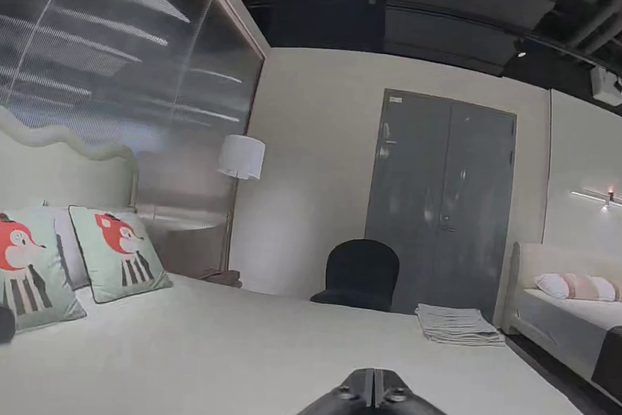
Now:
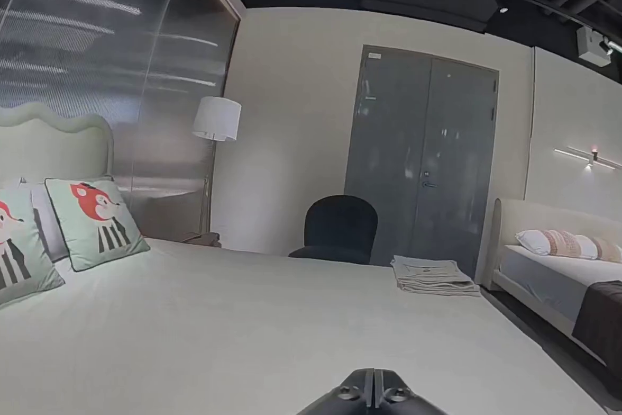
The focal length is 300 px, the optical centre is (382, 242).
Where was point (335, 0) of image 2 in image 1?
[357, 42]
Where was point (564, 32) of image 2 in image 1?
[578, 73]
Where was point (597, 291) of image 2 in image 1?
[617, 335]
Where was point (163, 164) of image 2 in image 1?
[185, 198]
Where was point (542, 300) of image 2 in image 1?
[561, 345]
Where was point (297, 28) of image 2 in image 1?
[321, 69]
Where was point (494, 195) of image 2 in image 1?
[513, 239]
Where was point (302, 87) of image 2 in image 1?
[325, 129]
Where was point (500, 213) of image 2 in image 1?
[518, 257]
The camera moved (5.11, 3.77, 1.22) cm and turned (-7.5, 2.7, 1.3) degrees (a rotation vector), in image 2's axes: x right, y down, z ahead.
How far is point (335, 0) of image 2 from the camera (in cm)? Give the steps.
Match in image 1: (357, 42)
Lens distortion: too large to triangulate
Depth by eye ~ 243.1 cm
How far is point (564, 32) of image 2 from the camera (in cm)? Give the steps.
Match in image 1: (578, 73)
Lens distortion: too large to triangulate
Depth by eye ~ 266.1 cm
